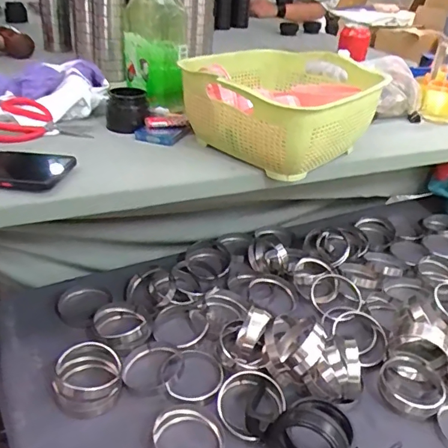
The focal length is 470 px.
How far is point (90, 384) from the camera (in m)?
0.499
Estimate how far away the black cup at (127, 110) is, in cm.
72.1
